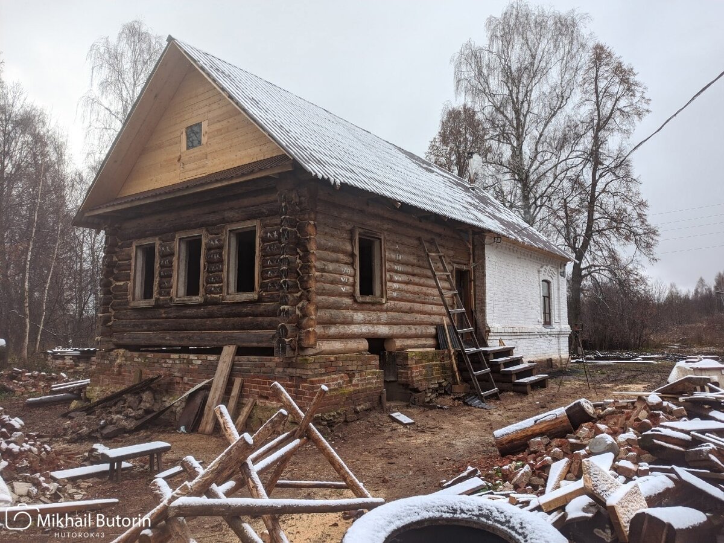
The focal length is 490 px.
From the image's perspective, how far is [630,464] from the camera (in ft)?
13.1

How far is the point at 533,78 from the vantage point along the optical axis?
24203 mm

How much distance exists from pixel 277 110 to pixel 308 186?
110 inches

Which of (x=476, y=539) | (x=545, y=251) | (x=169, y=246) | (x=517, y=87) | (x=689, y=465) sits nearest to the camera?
(x=476, y=539)

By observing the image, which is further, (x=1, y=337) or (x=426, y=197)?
(x=1, y=337)

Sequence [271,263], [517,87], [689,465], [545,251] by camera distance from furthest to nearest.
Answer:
[517,87]
[545,251]
[271,263]
[689,465]

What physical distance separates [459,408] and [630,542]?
6.90 meters

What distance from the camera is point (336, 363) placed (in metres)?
8.15

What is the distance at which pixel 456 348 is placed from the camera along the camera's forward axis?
11195 mm

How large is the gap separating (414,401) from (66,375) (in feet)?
35.7

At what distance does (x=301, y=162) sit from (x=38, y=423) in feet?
23.4

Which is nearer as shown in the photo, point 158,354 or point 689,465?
point 689,465

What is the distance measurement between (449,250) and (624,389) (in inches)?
200

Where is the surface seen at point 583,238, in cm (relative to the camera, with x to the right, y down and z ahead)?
(1066, -157, 2345)

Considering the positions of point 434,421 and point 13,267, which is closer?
point 434,421

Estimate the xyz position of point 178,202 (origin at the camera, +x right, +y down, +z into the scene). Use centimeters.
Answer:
(-374, -141, 990)

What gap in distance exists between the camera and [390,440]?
7.57 meters

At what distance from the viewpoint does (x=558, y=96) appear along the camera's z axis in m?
24.2

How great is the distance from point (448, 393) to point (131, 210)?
809 cm

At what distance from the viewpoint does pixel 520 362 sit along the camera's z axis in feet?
41.5

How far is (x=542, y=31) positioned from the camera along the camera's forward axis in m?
23.8

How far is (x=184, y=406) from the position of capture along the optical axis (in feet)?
28.0

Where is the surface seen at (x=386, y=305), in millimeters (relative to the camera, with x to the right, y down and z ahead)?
(486, 684, 9672)
